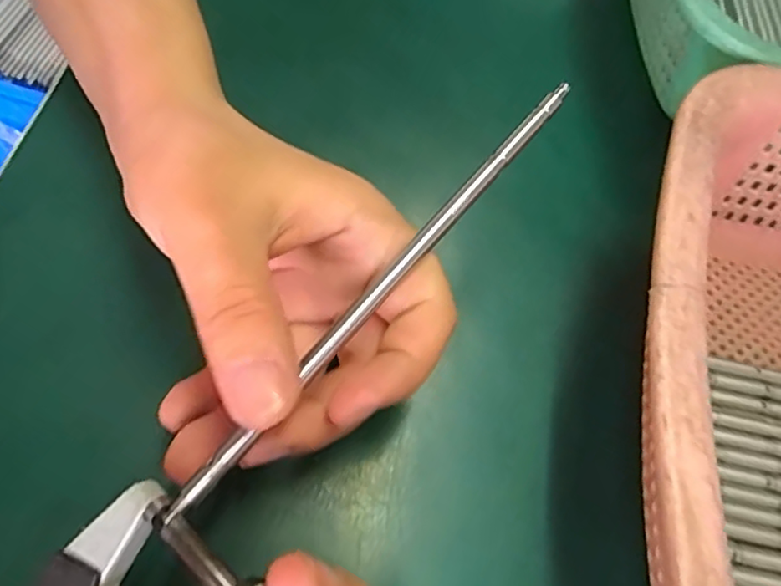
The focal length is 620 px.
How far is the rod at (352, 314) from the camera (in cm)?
16.9
